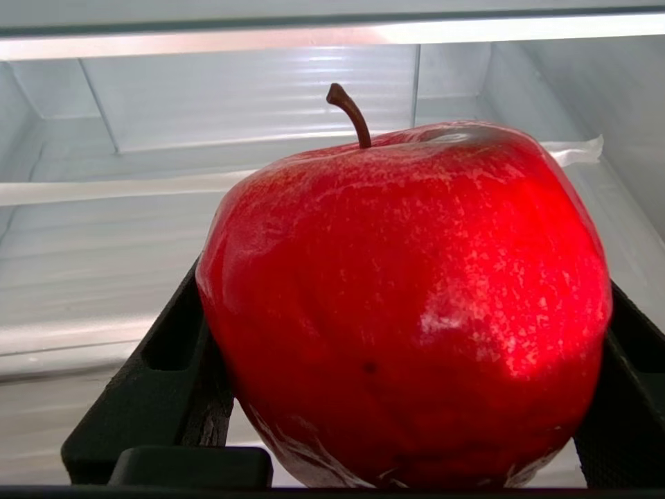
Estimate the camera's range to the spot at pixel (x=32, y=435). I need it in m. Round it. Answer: approx. 0.29 meters
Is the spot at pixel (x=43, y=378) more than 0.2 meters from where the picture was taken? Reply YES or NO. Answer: YES
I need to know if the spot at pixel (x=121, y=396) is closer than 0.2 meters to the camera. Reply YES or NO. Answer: YES
